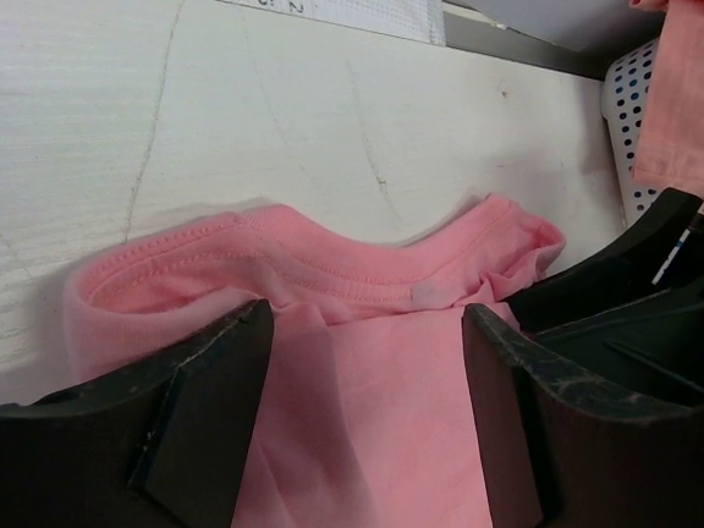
left or right from the fingertips to the white basket near (626, 89) = right
fingertip-to-pink cloth near (362, 461) distance (m) = 0.057
fingertips to the white basket near (626, 89) along approach axis (m) = 0.270
